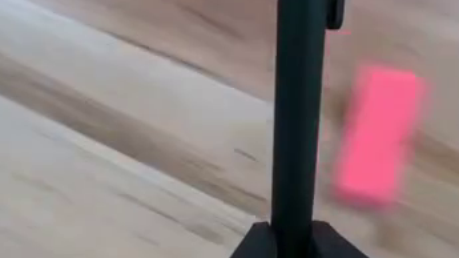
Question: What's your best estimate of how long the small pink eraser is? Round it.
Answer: 5 centimetres.

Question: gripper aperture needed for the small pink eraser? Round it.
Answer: 2 centimetres.

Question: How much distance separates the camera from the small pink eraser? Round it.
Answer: 15 centimetres.

